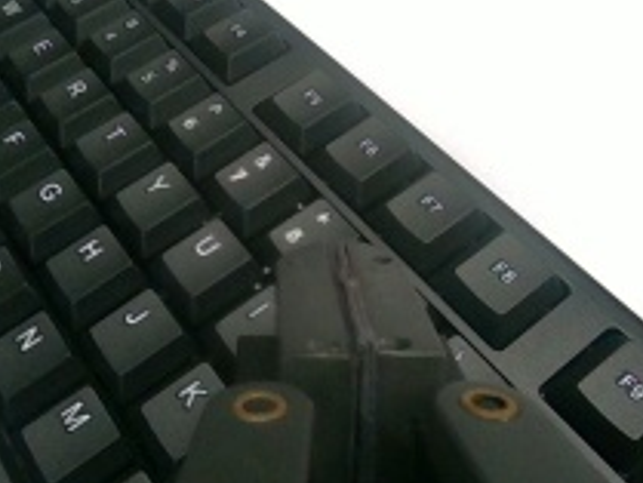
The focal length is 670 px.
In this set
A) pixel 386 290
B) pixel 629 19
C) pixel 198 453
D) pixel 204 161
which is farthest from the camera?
pixel 629 19

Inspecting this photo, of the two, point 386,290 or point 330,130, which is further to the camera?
point 330,130

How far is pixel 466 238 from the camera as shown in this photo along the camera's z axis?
131 mm

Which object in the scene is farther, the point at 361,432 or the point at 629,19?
the point at 629,19

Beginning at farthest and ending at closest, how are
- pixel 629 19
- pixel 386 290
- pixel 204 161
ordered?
pixel 629 19, pixel 204 161, pixel 386 290

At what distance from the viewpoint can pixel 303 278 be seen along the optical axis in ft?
0.306

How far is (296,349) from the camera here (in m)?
0.077

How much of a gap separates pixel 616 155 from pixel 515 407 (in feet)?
0.390

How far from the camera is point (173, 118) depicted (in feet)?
0.496

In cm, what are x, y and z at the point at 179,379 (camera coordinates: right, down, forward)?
(-2.5, 2.4, 11.6)

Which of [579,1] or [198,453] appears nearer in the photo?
[198,453]

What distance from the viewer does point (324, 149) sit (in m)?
0.141

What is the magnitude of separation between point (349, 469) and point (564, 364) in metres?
0.058

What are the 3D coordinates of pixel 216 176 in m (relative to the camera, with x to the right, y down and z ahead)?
(-0.022, -0.013, 0.139)

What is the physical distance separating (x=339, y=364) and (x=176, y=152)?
3.37 inches

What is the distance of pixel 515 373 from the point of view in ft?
0.388

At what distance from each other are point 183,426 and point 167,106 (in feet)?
0.246

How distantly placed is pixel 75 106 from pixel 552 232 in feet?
0.372

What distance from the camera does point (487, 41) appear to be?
0.623ft

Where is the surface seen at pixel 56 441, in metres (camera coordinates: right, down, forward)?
(-0.046, 0.035, 0.111)

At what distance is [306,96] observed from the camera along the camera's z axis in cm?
14.9

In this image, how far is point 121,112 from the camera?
15.2cm

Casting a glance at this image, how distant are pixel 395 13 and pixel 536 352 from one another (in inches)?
4.54
